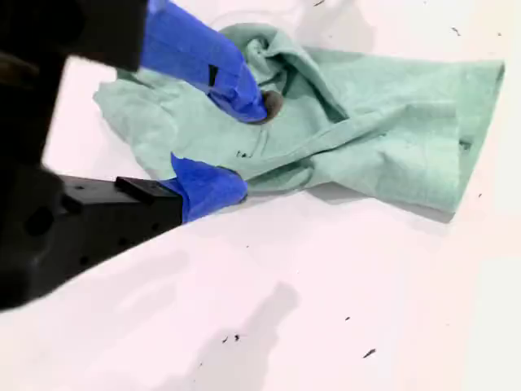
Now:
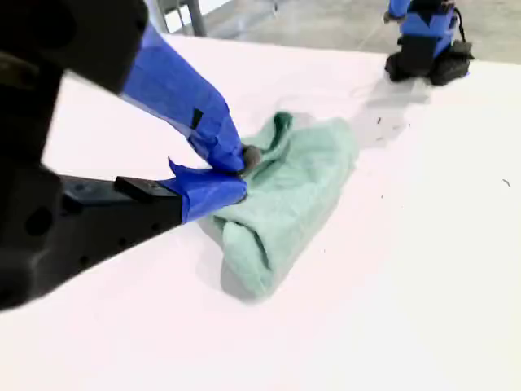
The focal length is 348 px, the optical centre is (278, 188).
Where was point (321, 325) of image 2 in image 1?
[262, 244]
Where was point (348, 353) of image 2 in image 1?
[286, 264]
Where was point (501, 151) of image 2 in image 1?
[439, 18]
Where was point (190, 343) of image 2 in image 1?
[154, 278]
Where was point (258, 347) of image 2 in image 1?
[211, 272]
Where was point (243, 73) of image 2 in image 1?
out of view
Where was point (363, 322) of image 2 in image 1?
[297, 234]
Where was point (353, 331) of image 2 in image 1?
[289, 244]
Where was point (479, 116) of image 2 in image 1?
out of view
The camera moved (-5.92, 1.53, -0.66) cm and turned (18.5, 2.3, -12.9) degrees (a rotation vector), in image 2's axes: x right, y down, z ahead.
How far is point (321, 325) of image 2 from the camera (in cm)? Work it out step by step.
Same point in image 1: (262, 244)
Lens distortion: too large to triangulate
Estimated depth ≈ 20.3 cm
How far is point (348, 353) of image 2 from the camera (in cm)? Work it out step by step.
Same point in image 1: (286, 264)
Lens distortion: too large to triangulate
Estimated depth ≈ 19.0 cm
